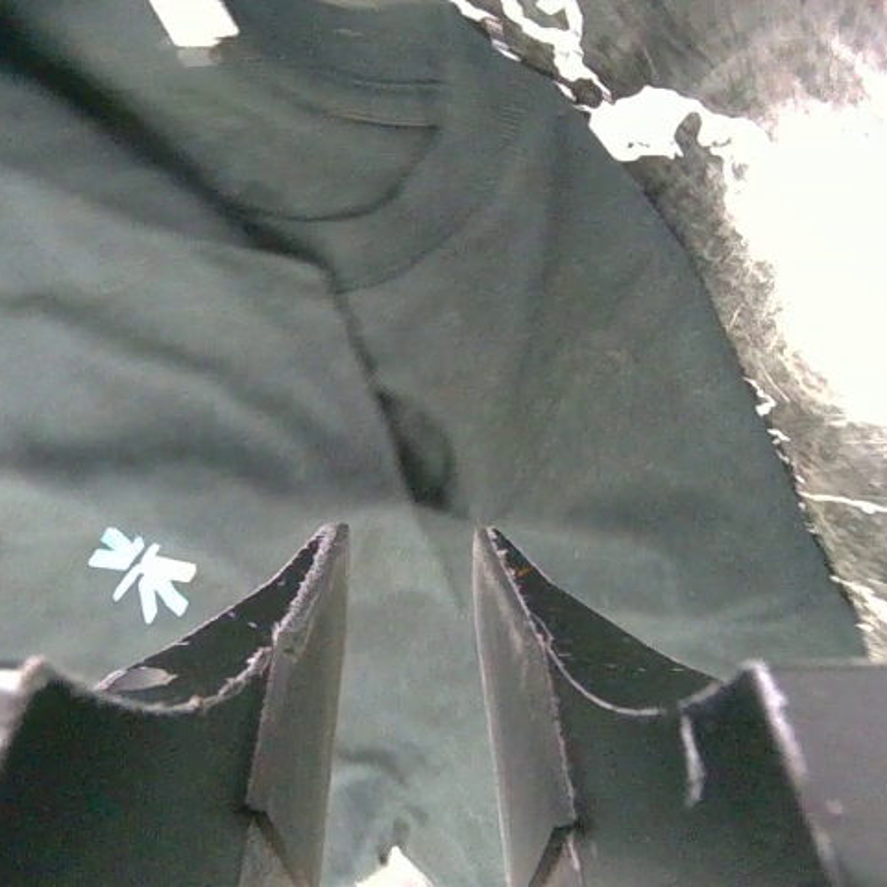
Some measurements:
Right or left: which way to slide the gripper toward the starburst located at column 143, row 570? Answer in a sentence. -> I'd say left.
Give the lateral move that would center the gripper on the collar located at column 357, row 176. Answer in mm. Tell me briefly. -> Estimate: 15mm left.
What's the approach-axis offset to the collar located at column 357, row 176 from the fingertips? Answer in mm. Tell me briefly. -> Something like 108mm.
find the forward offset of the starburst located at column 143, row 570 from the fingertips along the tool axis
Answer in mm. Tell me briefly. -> 81mm forward.
